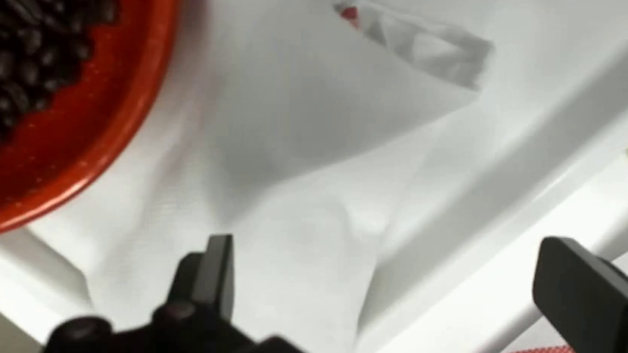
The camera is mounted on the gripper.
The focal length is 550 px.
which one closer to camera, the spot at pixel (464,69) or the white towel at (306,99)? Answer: white towel at (306,99)
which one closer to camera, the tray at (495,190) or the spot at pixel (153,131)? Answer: spot at pixel (153,131)
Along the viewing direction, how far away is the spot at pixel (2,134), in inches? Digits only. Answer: 7.1
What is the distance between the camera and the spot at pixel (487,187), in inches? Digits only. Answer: 8.7
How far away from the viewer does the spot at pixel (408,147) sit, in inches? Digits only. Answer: 8.3
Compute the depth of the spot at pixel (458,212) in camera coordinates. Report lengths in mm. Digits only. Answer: 224
